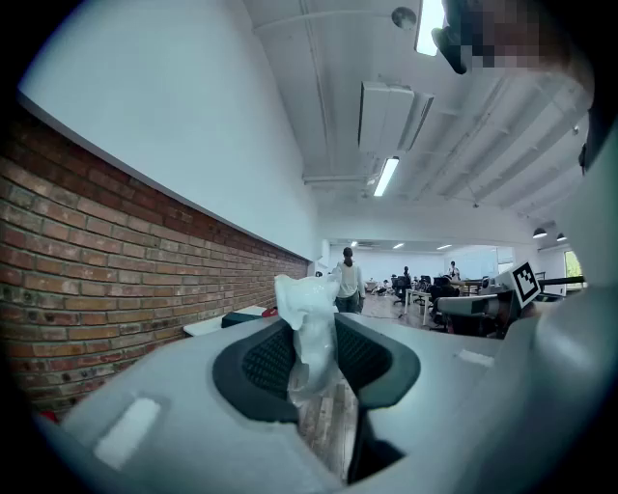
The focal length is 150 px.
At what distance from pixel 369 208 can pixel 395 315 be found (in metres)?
3.119

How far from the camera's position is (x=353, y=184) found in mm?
2814

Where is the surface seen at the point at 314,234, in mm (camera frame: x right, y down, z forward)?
(106, -237, 3751)

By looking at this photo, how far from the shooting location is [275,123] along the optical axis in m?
1.309

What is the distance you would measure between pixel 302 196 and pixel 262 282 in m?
1.696

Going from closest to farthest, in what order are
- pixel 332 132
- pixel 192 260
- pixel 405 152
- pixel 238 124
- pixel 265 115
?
pixel 192 260, pixel 238 124, pixel 265 115, pixel 405 152, pixel 332 132

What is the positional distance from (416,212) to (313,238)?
3084mm

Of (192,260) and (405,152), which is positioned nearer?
(192,260)

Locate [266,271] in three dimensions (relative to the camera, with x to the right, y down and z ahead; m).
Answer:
(-0.525, 0.328, 1.670)

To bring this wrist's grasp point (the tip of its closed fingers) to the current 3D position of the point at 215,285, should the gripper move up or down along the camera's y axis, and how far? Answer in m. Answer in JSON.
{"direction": "down", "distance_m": 0.241}

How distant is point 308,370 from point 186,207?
3.172 feet

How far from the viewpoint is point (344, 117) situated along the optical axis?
167.9 cm

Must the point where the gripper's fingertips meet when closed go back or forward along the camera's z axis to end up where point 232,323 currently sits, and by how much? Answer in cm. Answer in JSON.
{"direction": "forward", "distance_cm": 65.2}

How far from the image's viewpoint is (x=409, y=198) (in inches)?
144.78

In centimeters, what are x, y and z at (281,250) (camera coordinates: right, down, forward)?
(-42.0, 9.3, 209.8)

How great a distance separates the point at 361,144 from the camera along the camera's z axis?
64.26 inches

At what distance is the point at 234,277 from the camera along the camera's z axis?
111.6 centimetres

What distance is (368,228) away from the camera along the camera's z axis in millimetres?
3822

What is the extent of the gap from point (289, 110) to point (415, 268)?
6.143 meters

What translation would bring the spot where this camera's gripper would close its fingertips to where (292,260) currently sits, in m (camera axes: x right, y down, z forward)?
(-0.336, 0.237, 2.494)

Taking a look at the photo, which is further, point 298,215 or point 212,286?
point 298,215

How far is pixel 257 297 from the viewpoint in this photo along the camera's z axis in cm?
147.1

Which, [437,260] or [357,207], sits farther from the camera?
[437,260]

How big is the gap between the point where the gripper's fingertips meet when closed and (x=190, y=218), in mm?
948

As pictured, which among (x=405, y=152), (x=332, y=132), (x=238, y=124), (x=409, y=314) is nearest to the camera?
(x=238, y=124)

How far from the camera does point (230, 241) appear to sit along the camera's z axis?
1065 millimetres

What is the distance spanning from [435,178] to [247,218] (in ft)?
13.486
